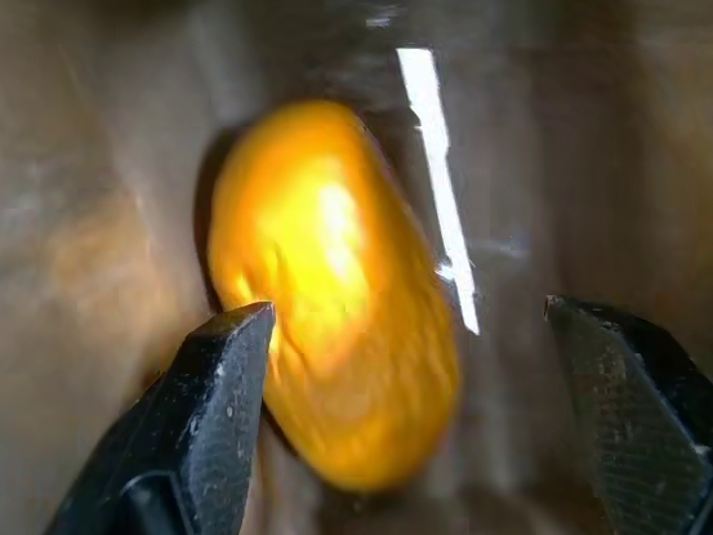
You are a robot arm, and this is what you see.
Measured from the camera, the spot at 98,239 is 8 cm away.
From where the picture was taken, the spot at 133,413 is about 7 cm away.
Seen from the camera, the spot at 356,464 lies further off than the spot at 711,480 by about 6 cm.
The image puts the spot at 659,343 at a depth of 8 cm.
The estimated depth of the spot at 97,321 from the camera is 8 cm.
